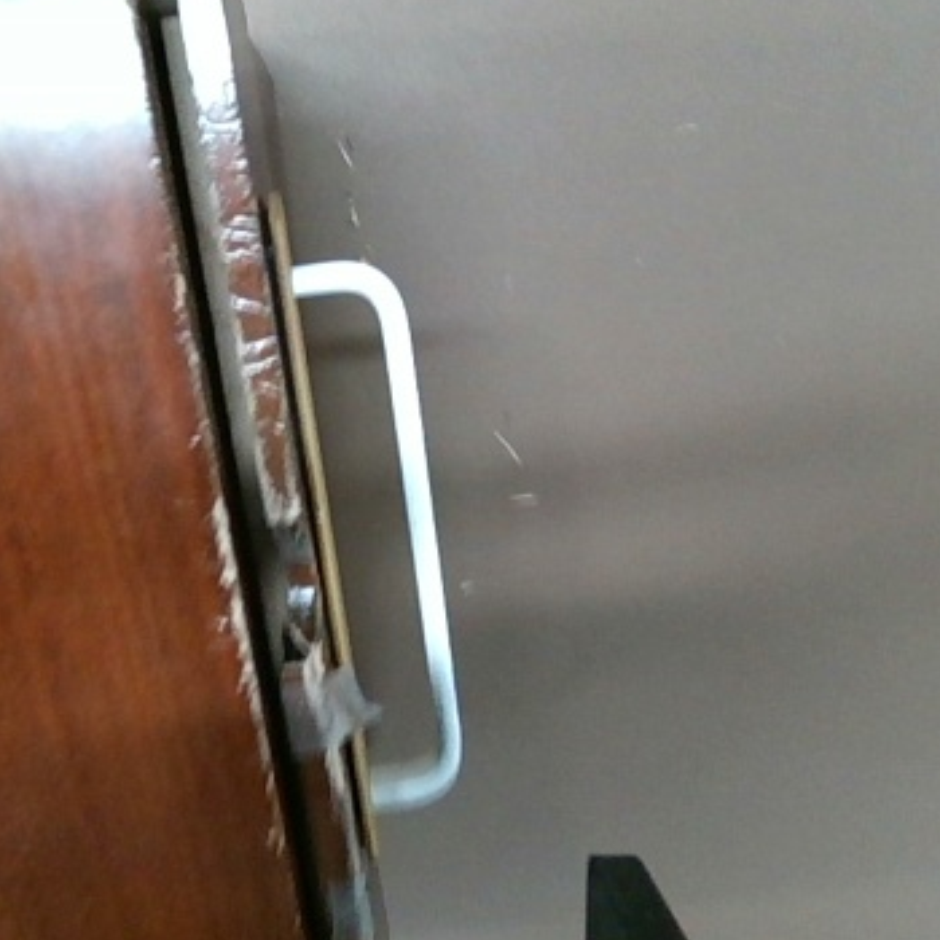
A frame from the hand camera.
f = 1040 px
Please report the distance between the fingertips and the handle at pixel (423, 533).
30.7 cm
